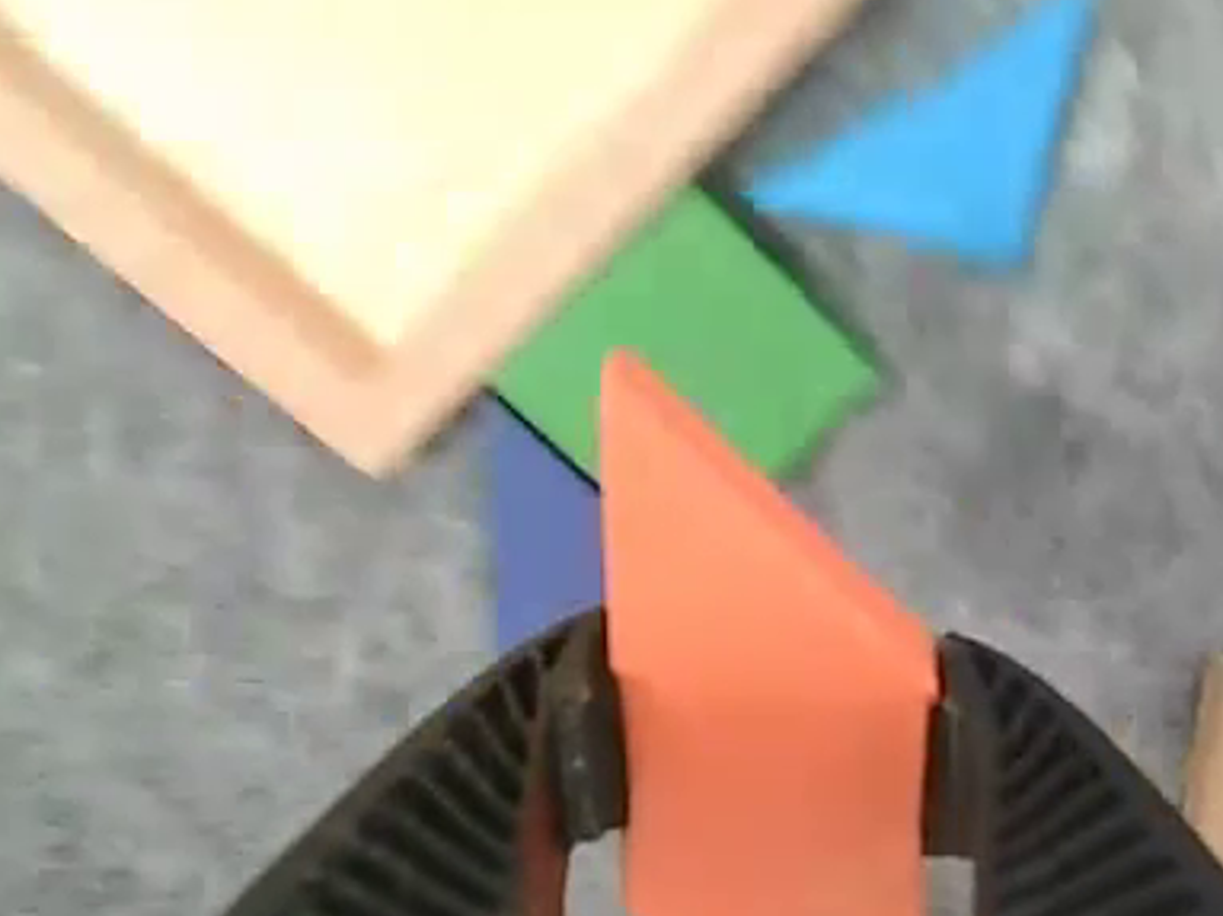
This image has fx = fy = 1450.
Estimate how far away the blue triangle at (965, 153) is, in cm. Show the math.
Actual size ~ 2.5 cm
Edge pixels: (922, 86), (1027, 250)
Size in pixels = sqrt((1027 - 922)**2 + (250 - 86)**2) = 195 px
Depth = focal length * actual size / size in pixels = 1450 * 2.5 / 195 = 18.6 cm
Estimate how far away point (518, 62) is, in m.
0.178
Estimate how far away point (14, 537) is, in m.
0.195
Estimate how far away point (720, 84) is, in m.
0.174
